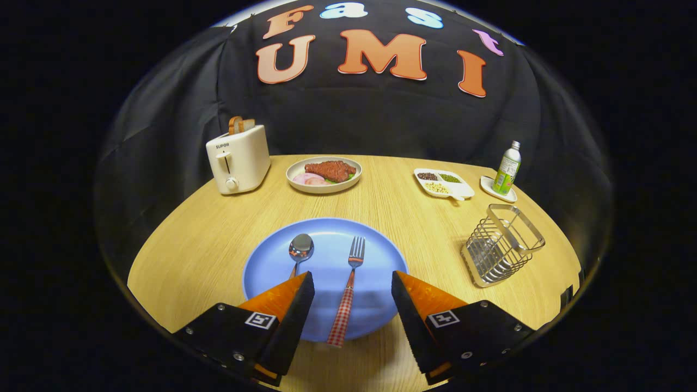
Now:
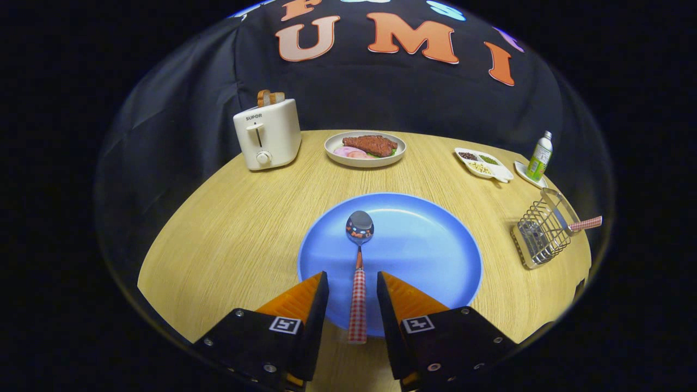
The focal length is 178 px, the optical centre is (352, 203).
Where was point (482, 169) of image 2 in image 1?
[439, 188]
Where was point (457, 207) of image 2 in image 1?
[401, 228]
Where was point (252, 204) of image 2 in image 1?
[219, 225]
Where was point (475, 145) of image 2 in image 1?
[440, 164]
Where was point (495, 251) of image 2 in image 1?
[439, 271]
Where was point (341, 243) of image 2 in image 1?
[285, 260]
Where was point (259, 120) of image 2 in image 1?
[227, 148]
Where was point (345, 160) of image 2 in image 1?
[302, 187]
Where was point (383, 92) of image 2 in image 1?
[350, 115]
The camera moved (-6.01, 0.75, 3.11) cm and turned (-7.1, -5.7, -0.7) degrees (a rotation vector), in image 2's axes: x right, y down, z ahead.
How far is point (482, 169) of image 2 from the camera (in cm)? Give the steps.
Same point in image 1: (439, 188)
Lens distortion: too large to triangulate
Depth ≈ 33.5 cm
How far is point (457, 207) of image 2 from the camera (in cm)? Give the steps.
Same point in image 1: (401, 228)
Lens distortion: too large to triangulate
Depth ≈ 26.2 cm
